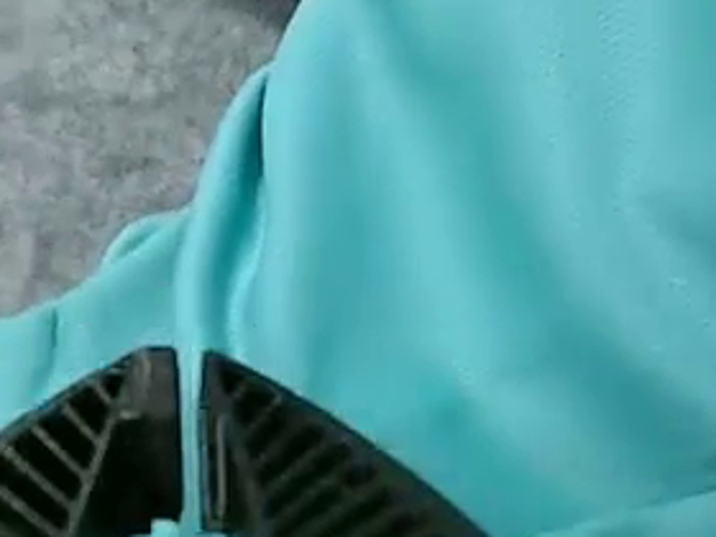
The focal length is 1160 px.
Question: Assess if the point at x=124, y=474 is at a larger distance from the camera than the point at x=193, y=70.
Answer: no

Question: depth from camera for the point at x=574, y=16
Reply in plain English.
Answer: The depth is 6.0 in.

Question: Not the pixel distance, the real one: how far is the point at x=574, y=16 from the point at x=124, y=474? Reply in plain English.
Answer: Straight line: 3.2 in.

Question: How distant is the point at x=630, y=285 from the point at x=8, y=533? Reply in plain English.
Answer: Roughly 3.2 in in a straight line.

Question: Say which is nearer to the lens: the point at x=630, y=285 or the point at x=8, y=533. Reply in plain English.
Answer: The closer one is the point at x=8, y=533.

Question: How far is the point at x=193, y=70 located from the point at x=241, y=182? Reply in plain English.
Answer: That's roughly 2.9 in.

